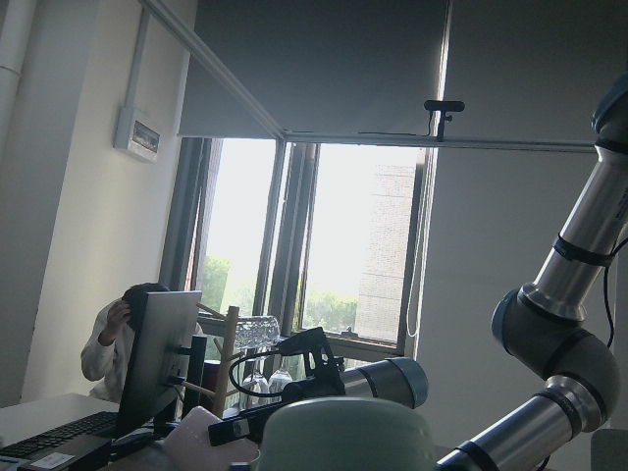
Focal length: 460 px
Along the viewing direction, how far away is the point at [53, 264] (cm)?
The camera is 232.1 cm from the point at [53, 264].

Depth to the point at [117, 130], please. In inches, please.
106.5 in, roughly.

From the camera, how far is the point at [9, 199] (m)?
The camera is 2.387 m from the point at [9, 199].

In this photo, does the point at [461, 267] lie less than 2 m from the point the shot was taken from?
No

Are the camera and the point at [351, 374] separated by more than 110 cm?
No

